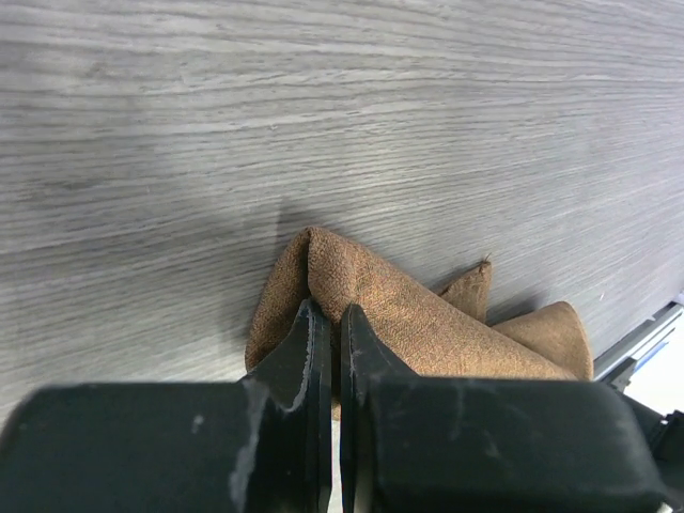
> Of point (653, 169) and the fabric at (428, 321), which is a longer way from the camera? Answer in JSON.
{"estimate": "point (653, 169)"}
> What's the camera depth reading for point (519, 363)? Use m. Answer in JSON.
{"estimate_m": 0.224}
> Which has more distance from the camera: point (543, 89) or point (652, 22)? Answer in JSON.
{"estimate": "point (652, 22)"}
> What's the camera's distance to point (475, 161)? Use m. Answer in JSON.
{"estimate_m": 0.197}
> Give me the range from the camera to point (438, 202). Use m. Answer in JSON.
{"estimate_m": 0.192}
> Distance of point (493, 148) from the lens? Use m. Answer in JSON.
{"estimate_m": 0.202}
